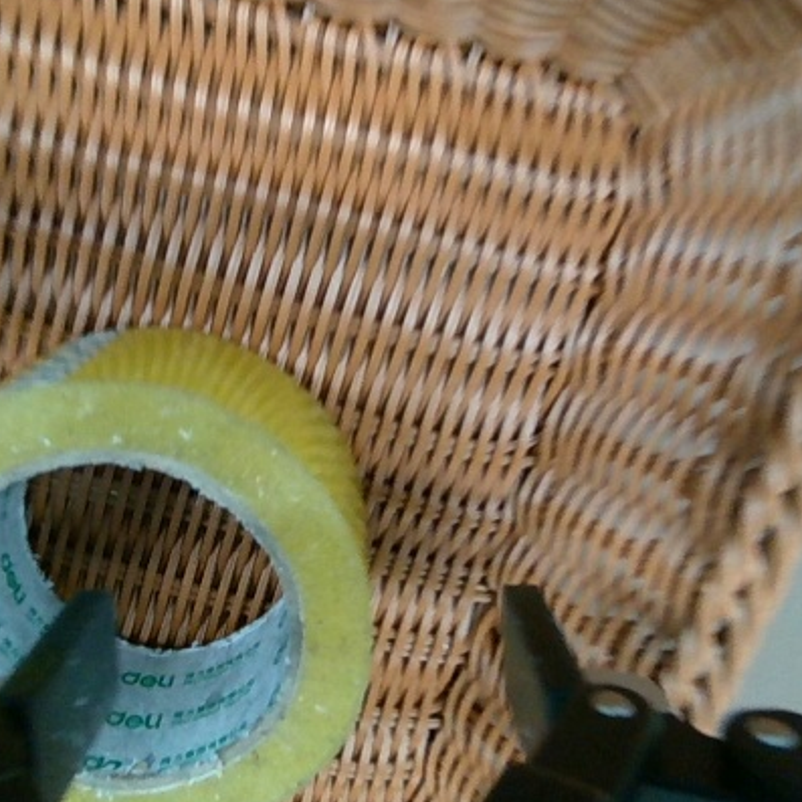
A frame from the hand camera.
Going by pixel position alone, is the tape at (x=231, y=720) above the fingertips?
no
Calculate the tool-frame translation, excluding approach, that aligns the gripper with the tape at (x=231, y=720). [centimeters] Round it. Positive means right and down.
(-2, 3)
